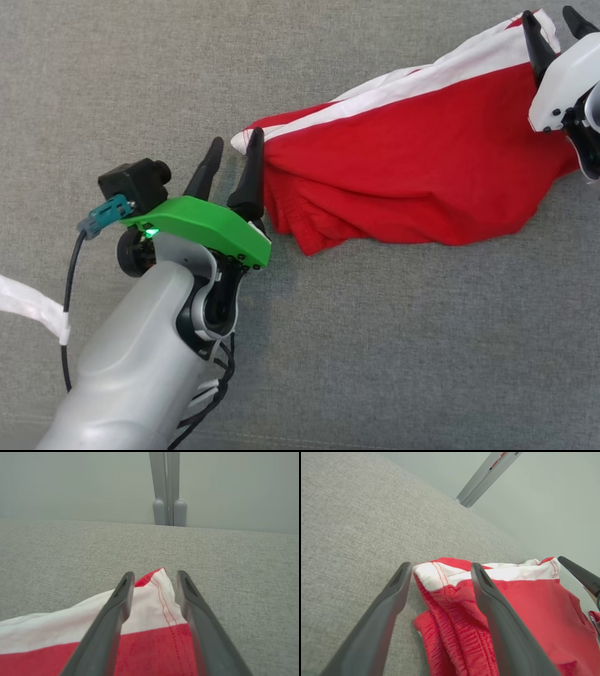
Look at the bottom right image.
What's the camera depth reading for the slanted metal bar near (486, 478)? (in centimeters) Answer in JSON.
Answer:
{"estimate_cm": 53.1}
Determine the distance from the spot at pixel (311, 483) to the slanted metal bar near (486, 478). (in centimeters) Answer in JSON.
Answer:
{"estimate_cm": 53.1}
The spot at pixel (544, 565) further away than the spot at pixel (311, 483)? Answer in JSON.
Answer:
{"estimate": true}
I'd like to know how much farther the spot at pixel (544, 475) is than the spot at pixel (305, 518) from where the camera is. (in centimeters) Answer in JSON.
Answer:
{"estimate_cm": 40.9}
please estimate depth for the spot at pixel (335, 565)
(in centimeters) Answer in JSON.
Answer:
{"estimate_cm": 10.7}
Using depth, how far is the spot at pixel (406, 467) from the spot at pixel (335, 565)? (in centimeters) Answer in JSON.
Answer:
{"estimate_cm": 52.2}
